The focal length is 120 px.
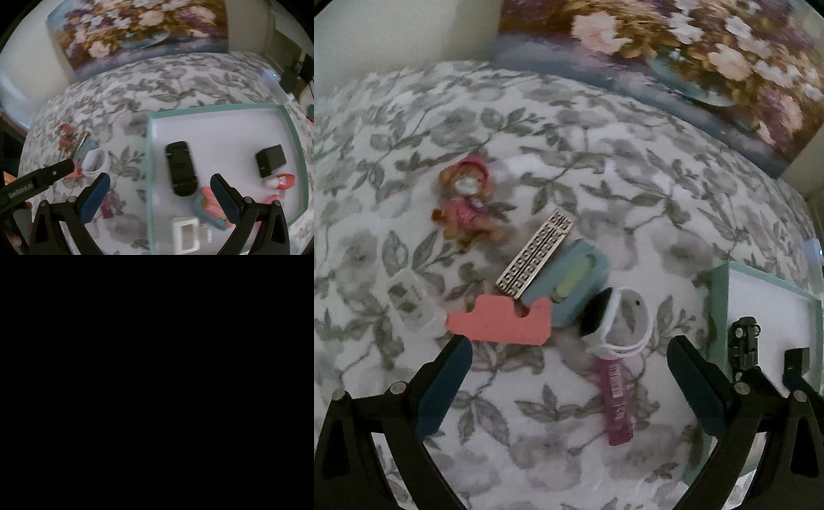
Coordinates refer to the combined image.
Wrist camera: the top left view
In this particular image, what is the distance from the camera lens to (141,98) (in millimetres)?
256

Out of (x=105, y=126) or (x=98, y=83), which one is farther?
(x=98, y=83)

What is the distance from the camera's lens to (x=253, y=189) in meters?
0.132

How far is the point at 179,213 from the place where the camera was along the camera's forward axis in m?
0.146

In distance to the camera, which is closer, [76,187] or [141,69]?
[76,187]

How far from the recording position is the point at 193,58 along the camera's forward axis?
0.300m

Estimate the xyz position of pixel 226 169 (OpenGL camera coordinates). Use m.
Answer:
(0.101, -0.047, -0.158)

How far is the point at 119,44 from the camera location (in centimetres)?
29.3

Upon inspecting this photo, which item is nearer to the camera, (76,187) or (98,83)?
(76,187)

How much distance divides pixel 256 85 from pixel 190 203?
318 mm

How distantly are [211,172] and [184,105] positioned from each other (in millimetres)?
133

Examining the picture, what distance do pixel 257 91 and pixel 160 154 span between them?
10.99 inches

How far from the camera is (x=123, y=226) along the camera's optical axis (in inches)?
5.96

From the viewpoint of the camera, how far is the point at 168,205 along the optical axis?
0.506 ft

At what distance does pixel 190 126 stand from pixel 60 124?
0.407 m

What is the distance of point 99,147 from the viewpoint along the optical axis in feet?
0.744

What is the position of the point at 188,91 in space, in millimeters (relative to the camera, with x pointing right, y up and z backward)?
(63, 99, -239)
